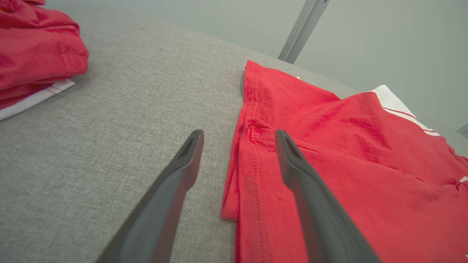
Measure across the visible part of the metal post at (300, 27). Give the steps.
True span ≈ 6.8 cm
Edge pixels: (294, 24), (311, 33)
Span in the image = √((311 − 294)² + (33 − 24)²) = 19 px
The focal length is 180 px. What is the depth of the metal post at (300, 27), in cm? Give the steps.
Depth = focal length × true span / span in the image = 180 × 6.8 / 19 = 64.4 cm
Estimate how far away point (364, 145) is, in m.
0.202
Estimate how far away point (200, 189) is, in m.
0.130
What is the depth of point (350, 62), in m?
0.687
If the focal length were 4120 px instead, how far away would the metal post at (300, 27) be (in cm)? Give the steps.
Depth = focal length × true span / span in the image = 4120 × 6.8 / 19 = 1474.5 cm
